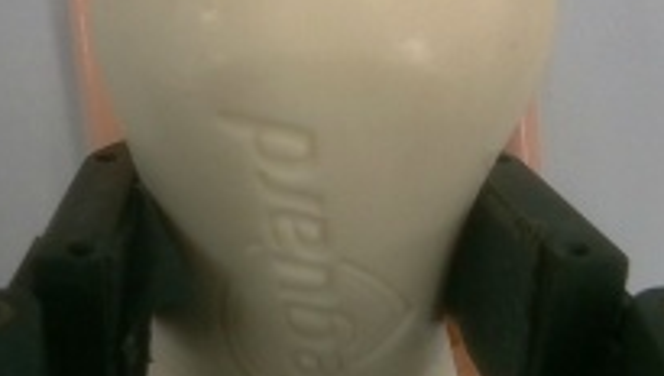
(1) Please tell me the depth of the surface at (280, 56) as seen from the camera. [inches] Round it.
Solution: Close to 3 inches.
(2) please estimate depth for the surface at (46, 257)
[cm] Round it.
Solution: Roughly 7 centimeters from the viewpoint.
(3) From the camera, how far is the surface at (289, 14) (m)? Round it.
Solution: Looks like 0.07 meters.
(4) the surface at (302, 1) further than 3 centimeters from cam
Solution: Yep
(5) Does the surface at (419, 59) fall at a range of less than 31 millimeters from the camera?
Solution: Nope
